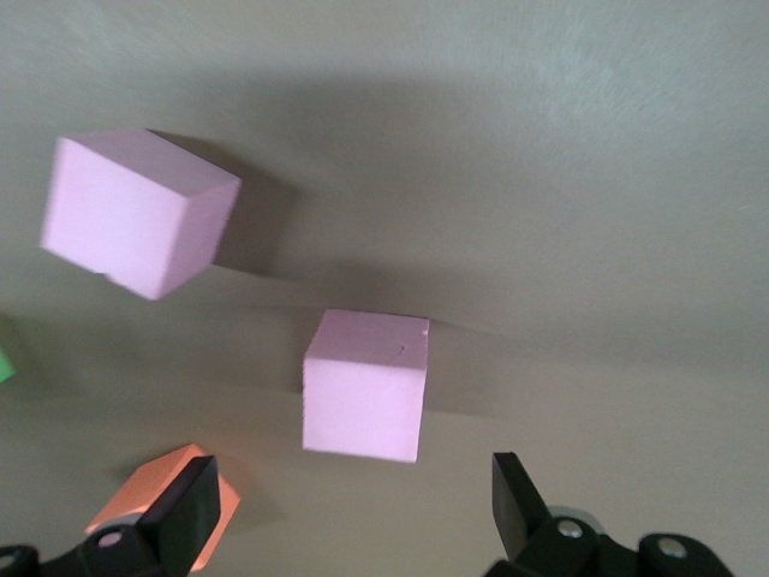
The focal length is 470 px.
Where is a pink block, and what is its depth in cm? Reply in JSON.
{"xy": [139, 209], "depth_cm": 22.4}
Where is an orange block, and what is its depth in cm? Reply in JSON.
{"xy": [150, 480], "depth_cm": 33.0}
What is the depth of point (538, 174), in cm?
24.5
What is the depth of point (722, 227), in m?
0.242
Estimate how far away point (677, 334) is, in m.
0.268
